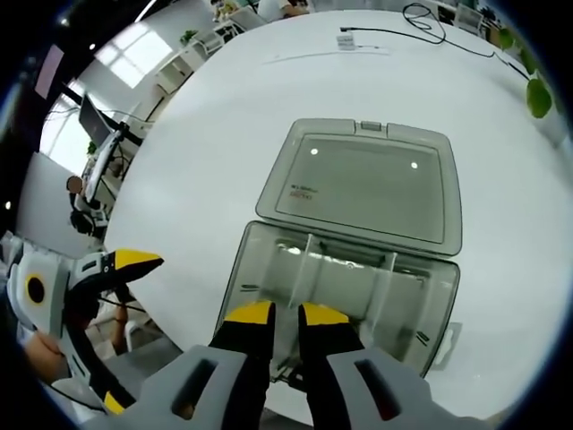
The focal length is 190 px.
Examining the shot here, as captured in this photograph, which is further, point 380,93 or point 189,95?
point 189,95

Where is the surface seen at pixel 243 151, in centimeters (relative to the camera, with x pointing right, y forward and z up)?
(-6.2, 24.7, 9.3)

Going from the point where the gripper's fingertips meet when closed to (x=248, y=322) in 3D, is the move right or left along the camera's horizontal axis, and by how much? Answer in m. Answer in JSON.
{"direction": "left", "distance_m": 0.024}

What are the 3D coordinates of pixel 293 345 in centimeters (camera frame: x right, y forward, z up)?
(0.5, 14.6, -11.6)

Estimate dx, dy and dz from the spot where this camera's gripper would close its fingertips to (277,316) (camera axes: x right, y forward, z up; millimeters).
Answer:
(-13, 35, -30)

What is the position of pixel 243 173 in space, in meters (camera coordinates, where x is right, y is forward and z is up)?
(-0.057, 0.234, 0.058)

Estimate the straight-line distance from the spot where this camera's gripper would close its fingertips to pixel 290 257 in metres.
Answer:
0.055

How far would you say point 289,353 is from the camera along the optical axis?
0.144m

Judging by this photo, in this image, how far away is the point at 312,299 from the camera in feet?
0.508

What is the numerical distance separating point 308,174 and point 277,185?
0.098 ft

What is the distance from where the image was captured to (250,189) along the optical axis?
22.0 cm

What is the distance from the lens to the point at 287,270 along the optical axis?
0.562 feet

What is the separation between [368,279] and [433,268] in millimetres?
59

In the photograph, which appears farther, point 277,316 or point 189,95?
point 189,95

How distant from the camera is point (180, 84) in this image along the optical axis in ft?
10.178

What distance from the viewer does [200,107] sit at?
370 mm

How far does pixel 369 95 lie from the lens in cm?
20.3

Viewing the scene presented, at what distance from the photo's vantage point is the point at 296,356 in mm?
139

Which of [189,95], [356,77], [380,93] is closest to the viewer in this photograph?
[380,93]

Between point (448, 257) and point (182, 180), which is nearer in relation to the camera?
point (448, 257)

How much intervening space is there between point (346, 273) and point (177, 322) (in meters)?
0.232

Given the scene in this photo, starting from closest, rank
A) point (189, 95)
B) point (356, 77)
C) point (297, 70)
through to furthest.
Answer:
point (356, 77) → point (297, 70) → point (189, 95)

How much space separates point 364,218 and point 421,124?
15.5 centimetres

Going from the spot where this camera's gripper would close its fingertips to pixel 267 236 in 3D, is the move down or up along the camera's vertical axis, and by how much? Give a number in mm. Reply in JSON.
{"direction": "up", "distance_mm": 47}

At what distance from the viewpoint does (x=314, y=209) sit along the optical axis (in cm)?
14.9

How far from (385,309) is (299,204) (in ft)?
0.378

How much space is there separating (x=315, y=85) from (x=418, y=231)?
0.857ft
